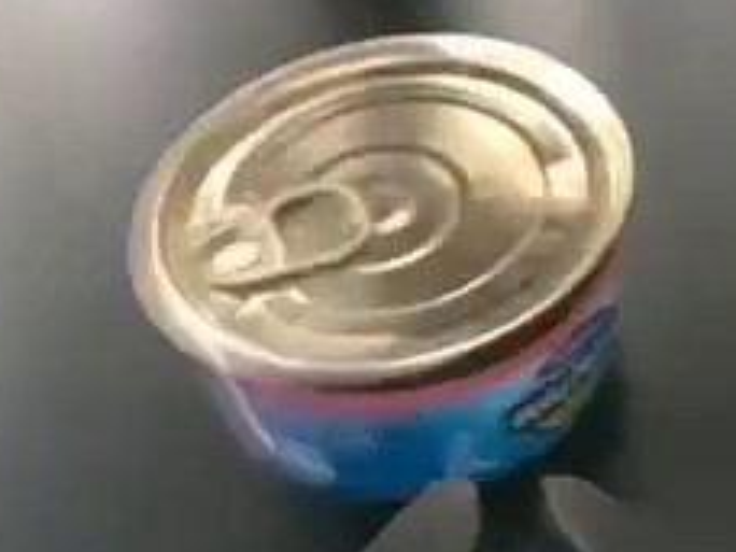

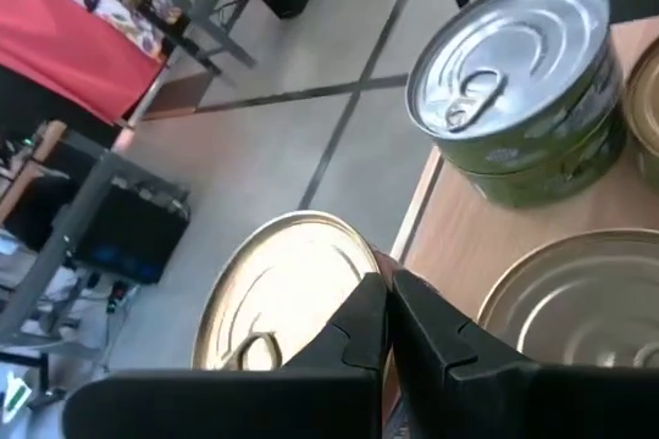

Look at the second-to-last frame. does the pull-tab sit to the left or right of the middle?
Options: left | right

left

